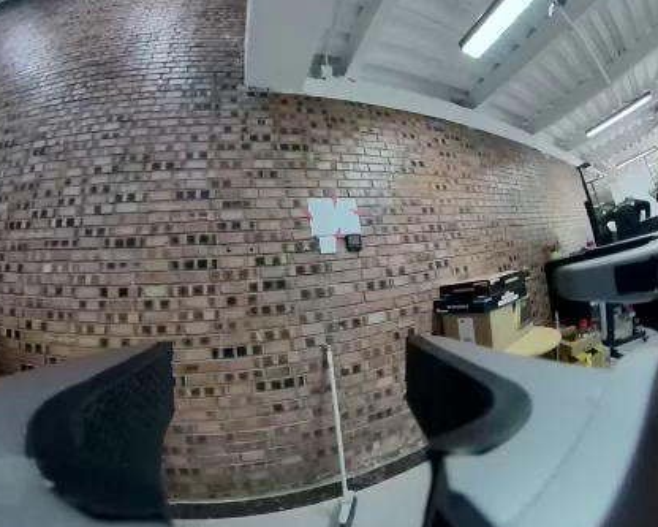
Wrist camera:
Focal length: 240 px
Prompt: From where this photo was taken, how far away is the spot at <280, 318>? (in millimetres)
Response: About 1156 mm.

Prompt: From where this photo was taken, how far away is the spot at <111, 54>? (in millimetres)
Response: About 835 mm.

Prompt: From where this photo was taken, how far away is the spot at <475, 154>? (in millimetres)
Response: About 1952 mm.

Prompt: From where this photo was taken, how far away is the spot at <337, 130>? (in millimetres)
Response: About 1408 mm.

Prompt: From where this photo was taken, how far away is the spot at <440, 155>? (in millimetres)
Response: About 1747 mm.

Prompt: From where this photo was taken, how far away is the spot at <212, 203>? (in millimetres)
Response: About 1076 mm.

